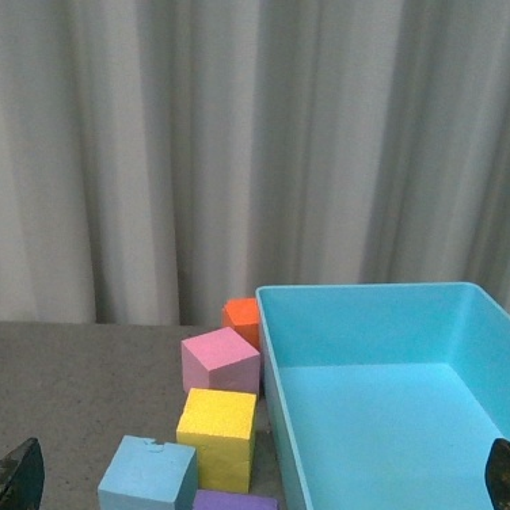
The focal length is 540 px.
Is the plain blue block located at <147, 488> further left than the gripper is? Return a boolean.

true

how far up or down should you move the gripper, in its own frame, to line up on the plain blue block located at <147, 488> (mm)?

224 down

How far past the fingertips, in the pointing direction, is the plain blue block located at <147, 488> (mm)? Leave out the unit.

205

